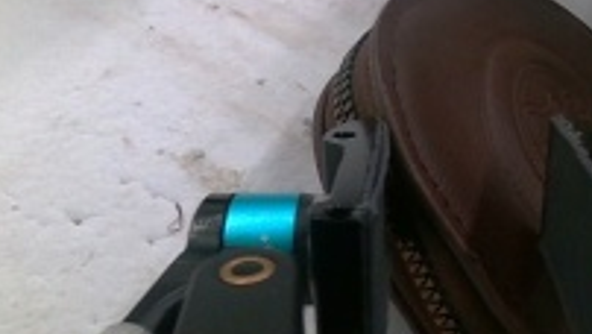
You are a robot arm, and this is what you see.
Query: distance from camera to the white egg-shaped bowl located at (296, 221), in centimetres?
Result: I don't see any white egg-shaped bowl in this image.
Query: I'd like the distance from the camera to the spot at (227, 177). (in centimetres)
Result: 15.0 cm
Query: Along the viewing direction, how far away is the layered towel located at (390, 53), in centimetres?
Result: I can't see the layered towel here.
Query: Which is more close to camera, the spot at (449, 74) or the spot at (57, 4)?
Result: the spot at (449, 74)
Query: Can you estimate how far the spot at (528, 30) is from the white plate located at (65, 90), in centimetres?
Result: I can't spot any white plate.
